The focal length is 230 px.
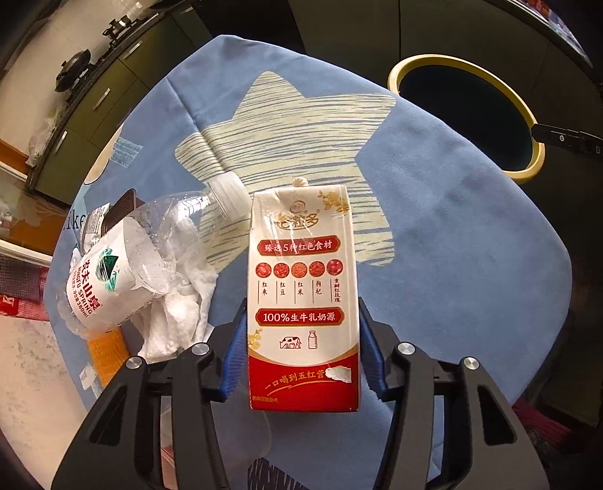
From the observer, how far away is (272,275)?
0.347ft

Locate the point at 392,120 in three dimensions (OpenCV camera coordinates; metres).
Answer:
(0.076, -0.104, 0.158)

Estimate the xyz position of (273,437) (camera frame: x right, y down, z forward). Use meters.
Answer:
(-0.019, 0.138, 0.127)

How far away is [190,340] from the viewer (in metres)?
0.122

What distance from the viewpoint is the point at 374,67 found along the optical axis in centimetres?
54.1

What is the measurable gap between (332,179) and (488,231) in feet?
0.394

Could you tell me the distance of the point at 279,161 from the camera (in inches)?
6.83

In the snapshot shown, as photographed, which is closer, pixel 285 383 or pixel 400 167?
pixel 285 383

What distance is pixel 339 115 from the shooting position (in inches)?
6.72

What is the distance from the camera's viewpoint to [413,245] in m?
0.135

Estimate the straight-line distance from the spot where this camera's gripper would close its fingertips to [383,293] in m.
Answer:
0.052

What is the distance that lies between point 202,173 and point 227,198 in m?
0.070

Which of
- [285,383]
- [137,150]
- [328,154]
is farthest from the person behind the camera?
[137,150]

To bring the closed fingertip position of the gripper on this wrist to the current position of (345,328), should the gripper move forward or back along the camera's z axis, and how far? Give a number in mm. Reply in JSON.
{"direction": "back", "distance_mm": 36}

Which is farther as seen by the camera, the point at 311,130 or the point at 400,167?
the point at 311,130

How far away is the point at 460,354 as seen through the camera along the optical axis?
0.364 feet

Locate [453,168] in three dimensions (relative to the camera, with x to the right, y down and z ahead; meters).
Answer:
(0.114, -0.059, 0.137)

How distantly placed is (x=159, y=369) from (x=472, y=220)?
0.637 ft

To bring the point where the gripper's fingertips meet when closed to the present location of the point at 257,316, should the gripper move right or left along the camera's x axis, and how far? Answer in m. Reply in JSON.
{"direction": "left", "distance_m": 0.019}

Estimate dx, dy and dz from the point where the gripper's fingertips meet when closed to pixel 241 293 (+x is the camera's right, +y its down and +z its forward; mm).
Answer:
(-40, -3, 27)

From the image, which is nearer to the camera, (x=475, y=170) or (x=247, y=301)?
(x=247, y=301)

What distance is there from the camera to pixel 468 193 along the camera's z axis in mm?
131

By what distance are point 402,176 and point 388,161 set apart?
16 millimetres

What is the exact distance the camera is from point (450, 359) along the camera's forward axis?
113 millimetres

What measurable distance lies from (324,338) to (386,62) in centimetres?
77.8

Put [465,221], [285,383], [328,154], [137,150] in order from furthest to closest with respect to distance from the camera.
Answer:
1. [137,150]
2. [328,154]
3. [465,221]
4. [285,383]

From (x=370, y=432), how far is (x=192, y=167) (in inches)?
10.44
